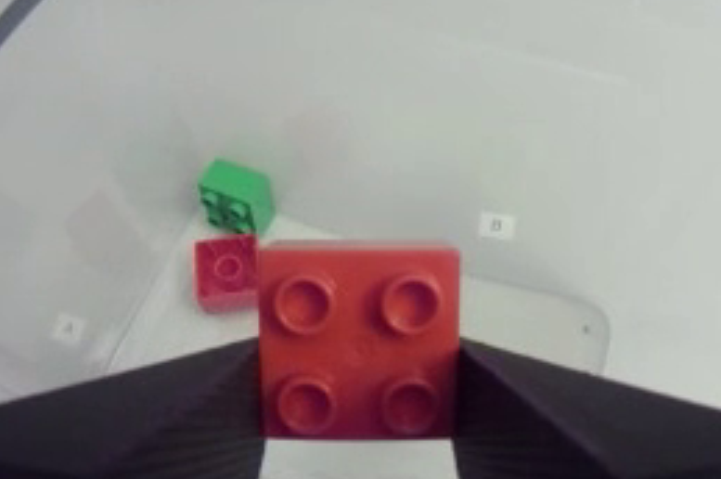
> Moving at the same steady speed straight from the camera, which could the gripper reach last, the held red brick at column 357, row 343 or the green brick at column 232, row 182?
the green brick
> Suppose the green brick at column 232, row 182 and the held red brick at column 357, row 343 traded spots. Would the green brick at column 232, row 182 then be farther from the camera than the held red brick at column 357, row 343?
no
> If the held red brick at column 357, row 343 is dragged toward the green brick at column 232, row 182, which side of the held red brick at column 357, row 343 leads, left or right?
left
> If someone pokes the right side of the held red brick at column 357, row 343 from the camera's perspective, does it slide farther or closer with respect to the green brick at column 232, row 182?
closer
